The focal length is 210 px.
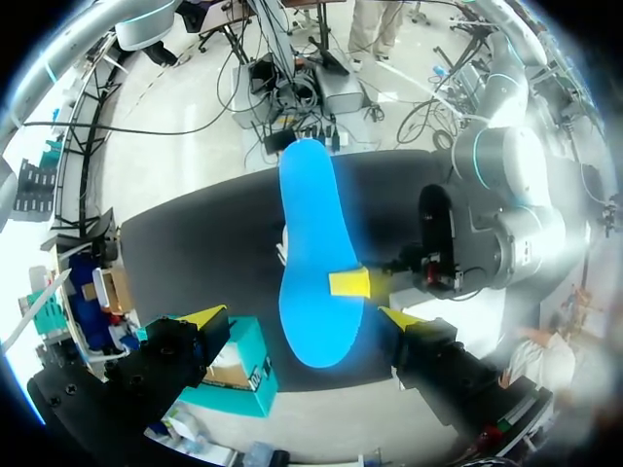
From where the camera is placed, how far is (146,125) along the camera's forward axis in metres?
1.474

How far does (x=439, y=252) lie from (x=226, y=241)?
20.56 inches

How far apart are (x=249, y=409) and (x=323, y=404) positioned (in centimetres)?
30.3

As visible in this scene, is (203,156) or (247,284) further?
(203,156)

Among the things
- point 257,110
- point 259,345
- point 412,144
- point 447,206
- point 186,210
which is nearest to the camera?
point 447,206

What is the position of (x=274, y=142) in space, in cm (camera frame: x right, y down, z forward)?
(-18.6, -57.9, 117.6)

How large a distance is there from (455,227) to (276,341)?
1.821 feet

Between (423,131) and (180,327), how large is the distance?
1.654 meters

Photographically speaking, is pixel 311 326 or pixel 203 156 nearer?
pixel 311 326

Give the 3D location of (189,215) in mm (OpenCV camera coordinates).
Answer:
(-359, -64, 567)

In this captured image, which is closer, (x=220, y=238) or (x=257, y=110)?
(x=220, y=238)

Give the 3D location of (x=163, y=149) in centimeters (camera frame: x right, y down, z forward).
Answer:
(-130.8, -79.8, 144.1)

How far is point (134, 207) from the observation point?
58.73 inches

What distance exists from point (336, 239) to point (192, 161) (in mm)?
1636

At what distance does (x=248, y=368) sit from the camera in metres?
0.408

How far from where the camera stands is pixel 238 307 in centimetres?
55.6

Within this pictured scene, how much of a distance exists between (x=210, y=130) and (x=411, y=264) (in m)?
1.713

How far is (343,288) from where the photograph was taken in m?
0.183

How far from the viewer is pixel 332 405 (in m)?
0.581

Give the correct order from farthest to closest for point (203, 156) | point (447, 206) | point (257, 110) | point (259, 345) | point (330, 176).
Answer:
point (203, 156), point (257, 110), point (259, 345), point (330, 176), point (447, 206)

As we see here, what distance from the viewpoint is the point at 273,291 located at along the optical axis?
0.542 metres

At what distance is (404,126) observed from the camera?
1201 mm

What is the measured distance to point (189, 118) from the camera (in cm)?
140.2
